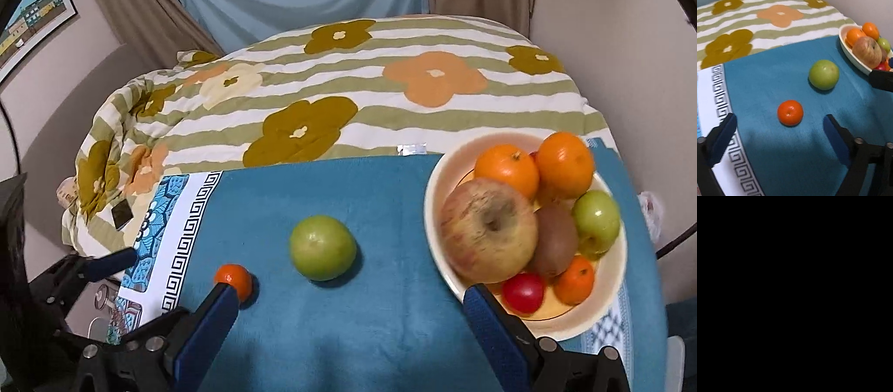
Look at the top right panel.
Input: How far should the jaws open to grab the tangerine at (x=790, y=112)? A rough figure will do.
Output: The tangerine at (x=790, y=112): about 4 centimetres.
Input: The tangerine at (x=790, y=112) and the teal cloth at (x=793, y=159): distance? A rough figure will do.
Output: It's about 7 centimetres.
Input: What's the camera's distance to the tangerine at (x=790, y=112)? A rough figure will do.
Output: Roughly 16 centimetres from the viewpoint.
